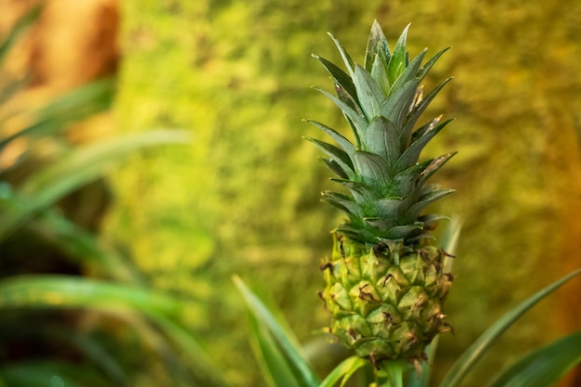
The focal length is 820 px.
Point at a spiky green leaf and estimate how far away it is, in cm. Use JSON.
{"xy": [419, 144], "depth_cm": 53.0}
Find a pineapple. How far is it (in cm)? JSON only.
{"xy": [383, 205], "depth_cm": 53.7}
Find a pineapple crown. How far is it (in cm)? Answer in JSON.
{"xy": [383, 143], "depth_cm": 53.2}
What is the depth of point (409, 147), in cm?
53.0
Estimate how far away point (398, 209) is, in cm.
54.1
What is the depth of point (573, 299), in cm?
79.0
